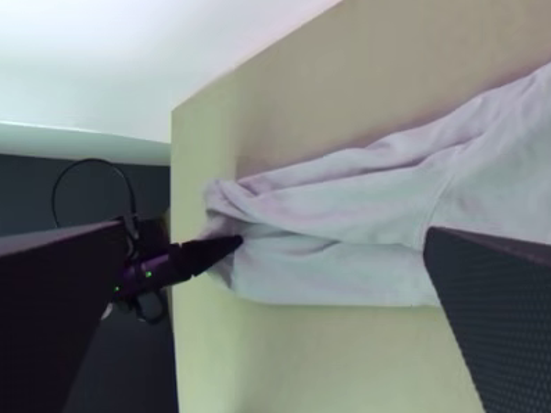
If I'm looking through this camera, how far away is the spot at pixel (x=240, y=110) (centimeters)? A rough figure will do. Somewhere near 71 centimeters.
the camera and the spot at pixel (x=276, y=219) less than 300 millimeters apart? no
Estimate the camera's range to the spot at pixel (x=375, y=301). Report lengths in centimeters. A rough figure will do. 45 centimeters, roughly.
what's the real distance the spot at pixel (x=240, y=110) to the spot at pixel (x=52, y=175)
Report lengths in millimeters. The distance is about 1325 millimeters.
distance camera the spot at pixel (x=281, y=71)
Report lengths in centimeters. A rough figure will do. Approximately 61 centimeters.
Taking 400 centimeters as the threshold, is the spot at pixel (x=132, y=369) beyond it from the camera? no
